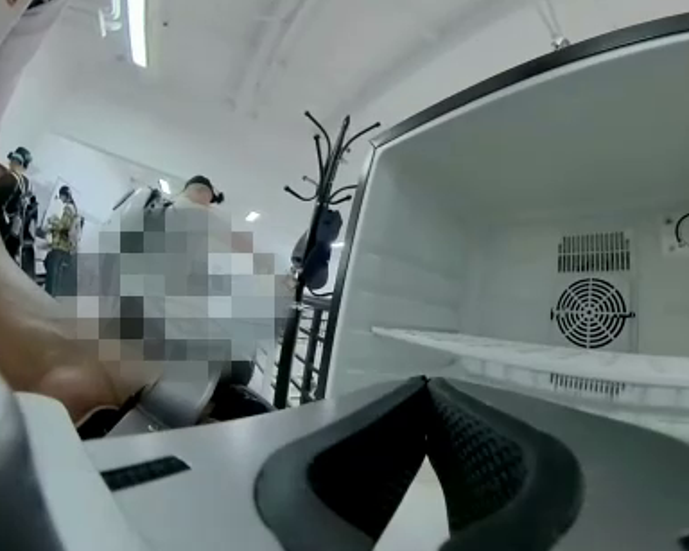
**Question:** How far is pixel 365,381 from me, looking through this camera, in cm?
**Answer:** 29.1

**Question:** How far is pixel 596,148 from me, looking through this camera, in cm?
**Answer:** 15.8

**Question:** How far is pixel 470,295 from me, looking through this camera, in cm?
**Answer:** 37.6

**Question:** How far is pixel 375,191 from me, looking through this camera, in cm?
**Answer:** 29.7

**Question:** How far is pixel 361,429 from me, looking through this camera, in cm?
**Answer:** 7.4

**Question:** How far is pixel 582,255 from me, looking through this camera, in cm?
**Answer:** 25.2

